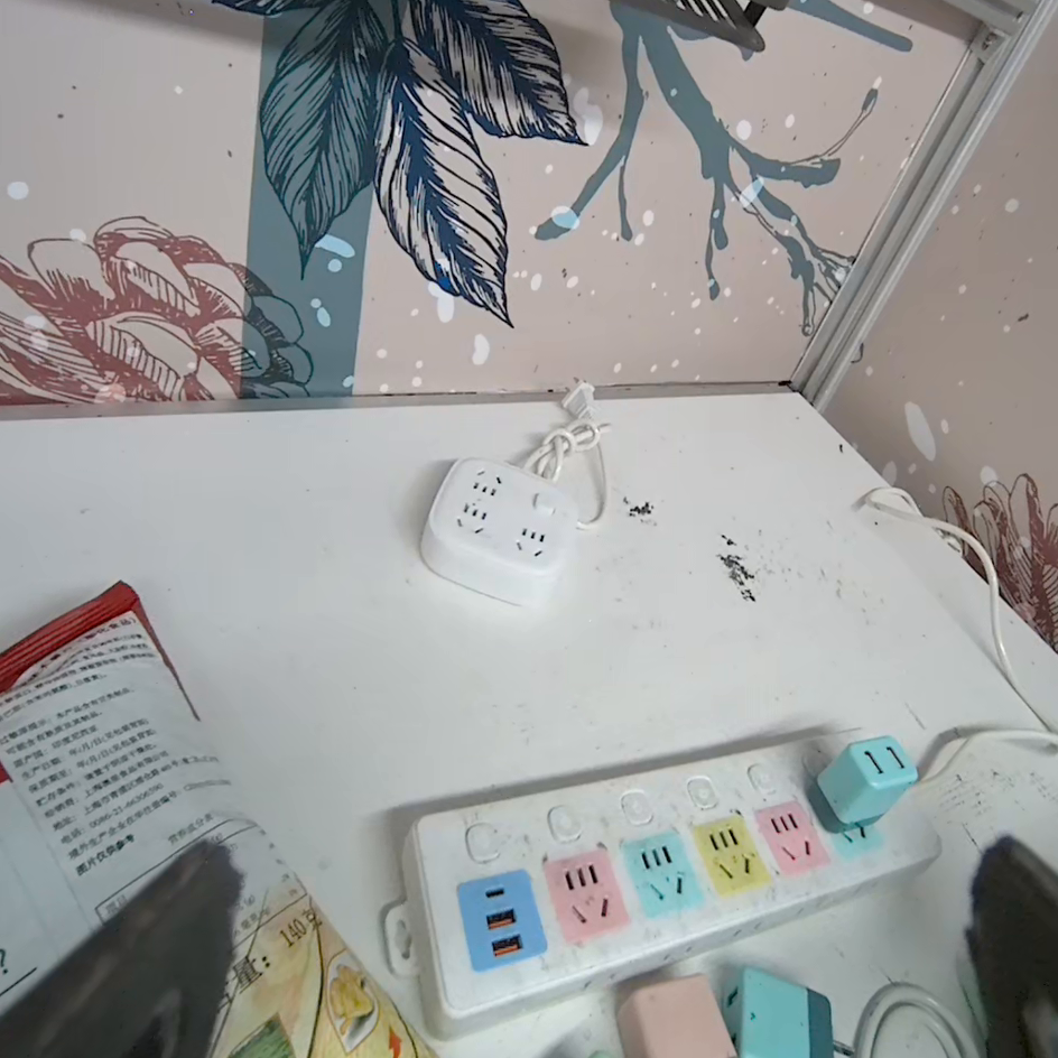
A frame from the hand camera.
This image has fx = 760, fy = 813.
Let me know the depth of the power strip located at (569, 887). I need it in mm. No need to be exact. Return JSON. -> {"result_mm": 348}
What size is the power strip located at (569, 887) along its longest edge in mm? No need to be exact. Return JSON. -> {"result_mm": 236}
